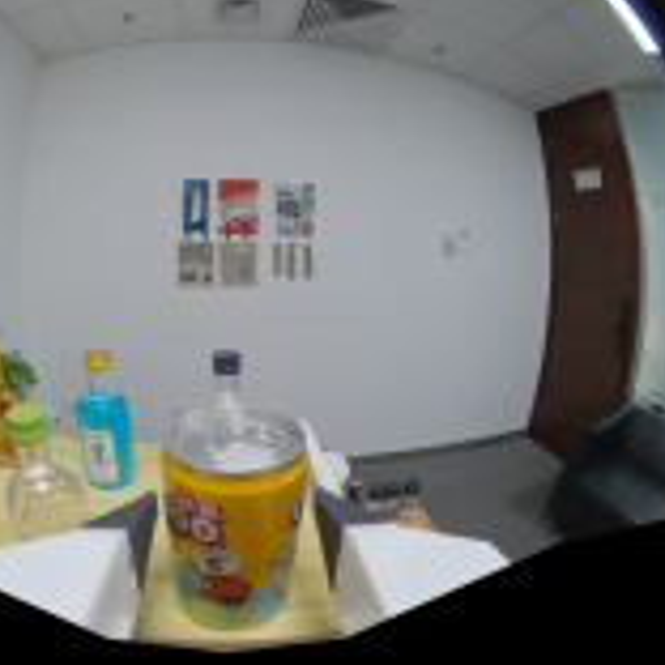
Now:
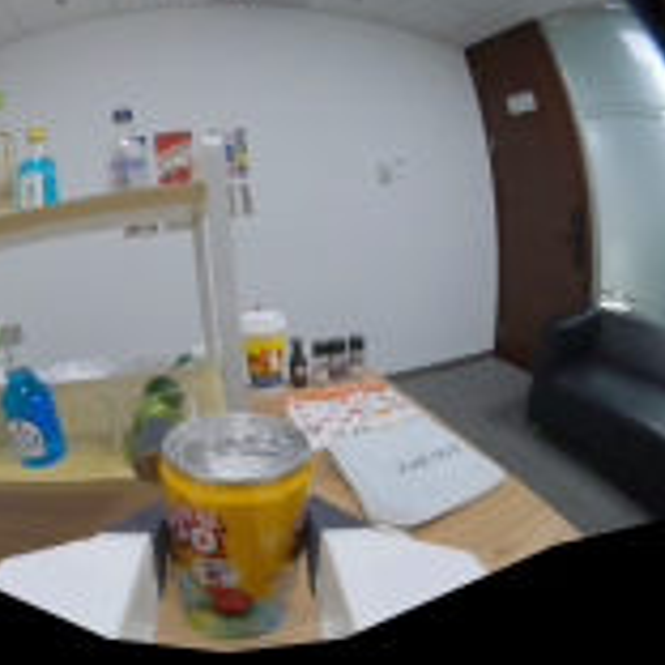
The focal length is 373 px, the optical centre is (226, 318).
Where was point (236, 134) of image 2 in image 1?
[304, 189]
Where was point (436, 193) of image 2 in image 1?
[497, 269]
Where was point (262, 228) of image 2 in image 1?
[321, 292]
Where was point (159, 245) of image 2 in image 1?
[213, 298]
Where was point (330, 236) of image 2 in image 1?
[387, 307]
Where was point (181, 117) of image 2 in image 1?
[249, 164]
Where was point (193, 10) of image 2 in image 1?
[270, 45]
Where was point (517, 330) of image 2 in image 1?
[553, 413]
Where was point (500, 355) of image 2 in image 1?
[534, 437]
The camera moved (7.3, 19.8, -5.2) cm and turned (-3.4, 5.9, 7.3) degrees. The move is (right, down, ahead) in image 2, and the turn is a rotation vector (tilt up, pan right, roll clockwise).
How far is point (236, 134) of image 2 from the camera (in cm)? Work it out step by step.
In image 1: (304, 189)
Lens distortion: too large to triangulate
Depth ≈ 190.0 cm
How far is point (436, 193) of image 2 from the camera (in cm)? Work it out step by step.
In image 1: (497, 269)
Lens distortion: too large to triangulate
Depth ≈ 213.0 cm
